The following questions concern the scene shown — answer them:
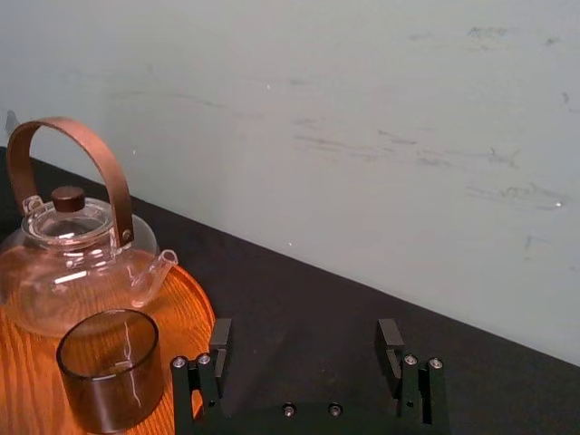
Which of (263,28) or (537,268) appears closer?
(537,268)

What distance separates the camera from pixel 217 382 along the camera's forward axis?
0.482 feet

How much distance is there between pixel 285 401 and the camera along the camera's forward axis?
0.964 ft

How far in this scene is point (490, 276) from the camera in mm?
383

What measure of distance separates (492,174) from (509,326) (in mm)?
175

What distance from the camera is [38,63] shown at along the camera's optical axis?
594mm

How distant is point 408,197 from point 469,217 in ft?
0.22

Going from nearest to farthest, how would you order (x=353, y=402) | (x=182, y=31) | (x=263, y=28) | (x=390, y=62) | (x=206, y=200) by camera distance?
(x=353, y=402) < (x=390, y=62) < (x=263, y=28) < (x=182, y=31) < (x=206, y=200)

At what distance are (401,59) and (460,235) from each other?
0.627ft

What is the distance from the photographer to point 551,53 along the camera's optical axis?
295mm

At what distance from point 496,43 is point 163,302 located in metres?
0.40

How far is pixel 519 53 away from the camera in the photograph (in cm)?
30.4

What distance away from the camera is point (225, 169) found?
19.33 inches

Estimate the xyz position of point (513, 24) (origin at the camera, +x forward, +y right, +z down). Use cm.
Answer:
(29.9, 18.7, -16.8)

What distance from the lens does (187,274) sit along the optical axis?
405mm

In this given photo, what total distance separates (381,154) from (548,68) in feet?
0.52

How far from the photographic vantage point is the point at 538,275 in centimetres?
36.2

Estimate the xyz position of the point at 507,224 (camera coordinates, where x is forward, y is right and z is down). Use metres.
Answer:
(0.357, 0.218, 0.001)

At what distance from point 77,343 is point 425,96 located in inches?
14.57

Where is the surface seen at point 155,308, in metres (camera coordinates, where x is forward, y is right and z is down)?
(0.369, -0.142, 0.089)

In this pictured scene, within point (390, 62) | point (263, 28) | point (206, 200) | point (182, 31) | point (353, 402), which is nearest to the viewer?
point (353, 402)

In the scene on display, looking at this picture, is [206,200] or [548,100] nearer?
[548,100]
